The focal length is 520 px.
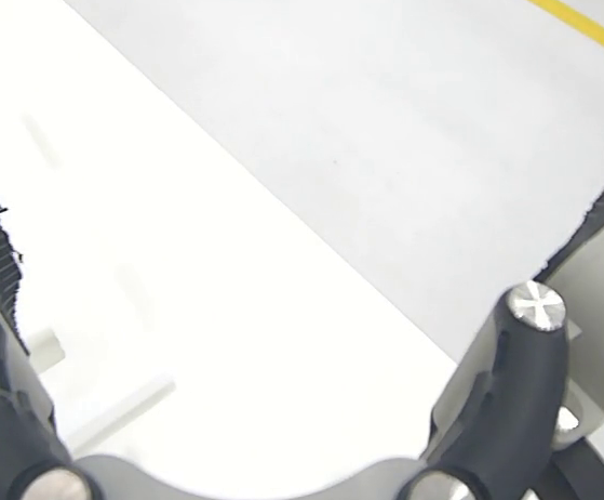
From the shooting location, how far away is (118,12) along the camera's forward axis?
1.248 metres

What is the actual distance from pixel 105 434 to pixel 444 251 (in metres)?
0.906

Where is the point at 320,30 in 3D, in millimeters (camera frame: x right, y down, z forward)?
(47, -591, 1345)

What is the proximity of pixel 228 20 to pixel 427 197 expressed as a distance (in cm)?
69.9

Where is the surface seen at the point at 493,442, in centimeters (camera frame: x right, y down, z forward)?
(2.5, 2.5, 7.4)

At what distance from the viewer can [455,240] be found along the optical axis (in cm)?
115.2

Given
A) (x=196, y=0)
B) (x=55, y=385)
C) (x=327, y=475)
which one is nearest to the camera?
(x=55, y=385)

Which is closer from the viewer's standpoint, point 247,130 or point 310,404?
point 310,404

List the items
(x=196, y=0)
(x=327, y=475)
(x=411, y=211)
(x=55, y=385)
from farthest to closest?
(x=196, y=0) → (x=411, y=211) → (x=327, y=475) → (x=55, y=385)

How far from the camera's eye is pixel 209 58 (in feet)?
4.056

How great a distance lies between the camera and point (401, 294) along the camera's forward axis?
1.077m

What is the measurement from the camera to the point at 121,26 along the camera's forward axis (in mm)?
1233

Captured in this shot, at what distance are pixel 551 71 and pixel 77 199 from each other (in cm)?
146.8

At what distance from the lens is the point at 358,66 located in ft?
4.315

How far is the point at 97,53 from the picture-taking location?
18.00 inches

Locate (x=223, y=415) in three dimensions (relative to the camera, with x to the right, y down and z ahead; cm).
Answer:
(-5.4, 10.9, 36.3)

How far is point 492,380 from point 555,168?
136.9 cm

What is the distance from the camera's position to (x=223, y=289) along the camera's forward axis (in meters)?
0.395

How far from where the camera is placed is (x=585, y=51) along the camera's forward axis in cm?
151.1

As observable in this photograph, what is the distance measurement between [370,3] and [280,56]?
371 millimetres

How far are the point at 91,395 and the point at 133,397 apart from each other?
25mm

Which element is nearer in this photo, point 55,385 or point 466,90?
point 55,385

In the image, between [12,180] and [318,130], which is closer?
[12,180]
